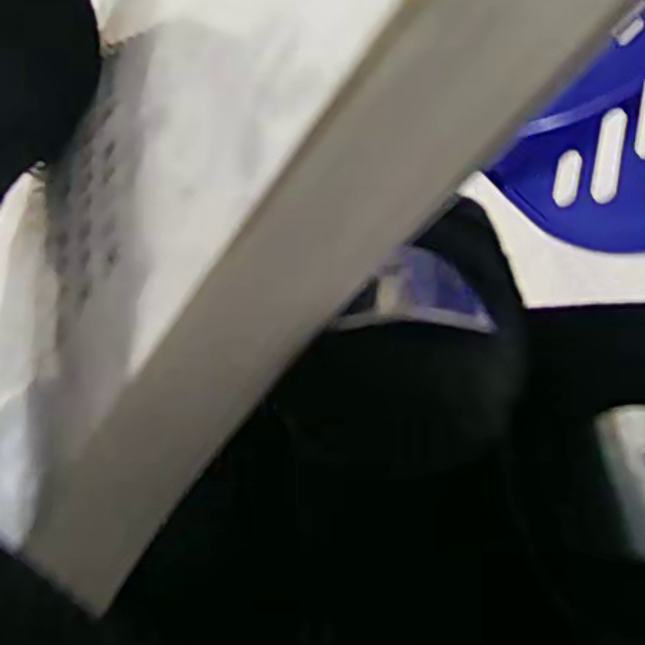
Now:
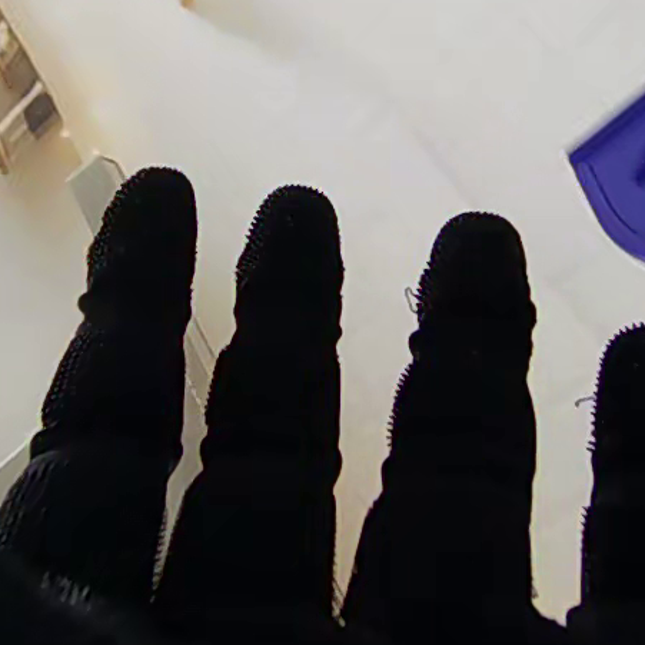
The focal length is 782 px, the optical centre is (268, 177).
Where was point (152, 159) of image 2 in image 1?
out of view
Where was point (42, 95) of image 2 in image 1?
out of view
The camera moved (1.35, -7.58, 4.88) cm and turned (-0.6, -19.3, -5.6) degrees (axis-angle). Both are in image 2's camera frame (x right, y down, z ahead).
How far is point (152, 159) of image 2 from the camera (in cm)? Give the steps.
In image 1: out of view, so can't triangulate
Depth ≈ 76.2 cm
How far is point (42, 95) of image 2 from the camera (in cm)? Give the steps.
In image 1: out of view, so can't triangulate
Depth ≈ 86.6 cm
